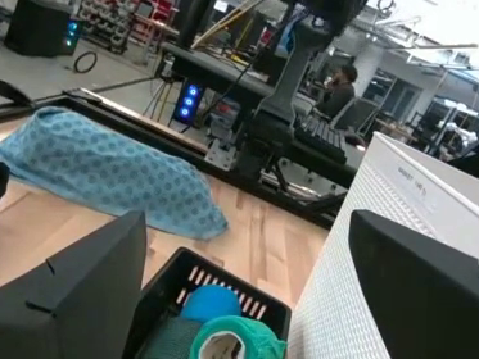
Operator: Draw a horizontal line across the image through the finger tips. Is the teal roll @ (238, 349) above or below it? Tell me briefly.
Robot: The teal roll @ (238, 349) appears below the finger tips in the image.
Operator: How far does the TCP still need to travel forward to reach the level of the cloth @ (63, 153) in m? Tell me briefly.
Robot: Approx. 0.349 metres.
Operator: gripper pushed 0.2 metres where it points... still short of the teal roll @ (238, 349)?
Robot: No.
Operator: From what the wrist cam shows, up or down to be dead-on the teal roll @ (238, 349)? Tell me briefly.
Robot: Should be down.
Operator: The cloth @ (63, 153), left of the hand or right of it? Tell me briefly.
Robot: Looks like left.
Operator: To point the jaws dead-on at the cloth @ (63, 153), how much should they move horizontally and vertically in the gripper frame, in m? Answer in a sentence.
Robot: It's 0.184 metres left and 0.107 metres down.
